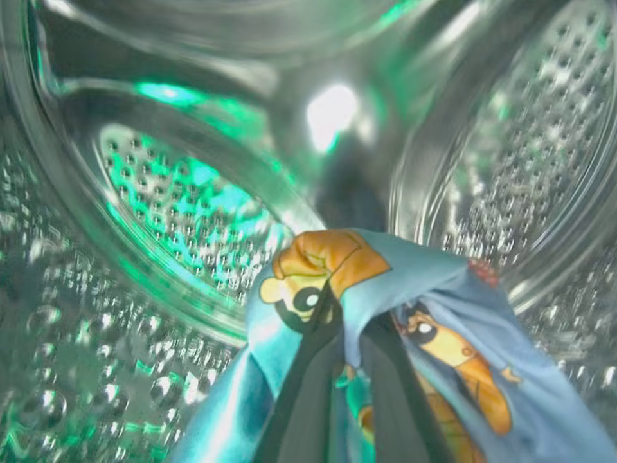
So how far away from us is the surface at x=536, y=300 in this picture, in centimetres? 28.7 cm
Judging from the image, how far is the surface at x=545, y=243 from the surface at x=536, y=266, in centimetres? 2.5 cm
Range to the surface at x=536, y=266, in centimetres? 28.6 cm
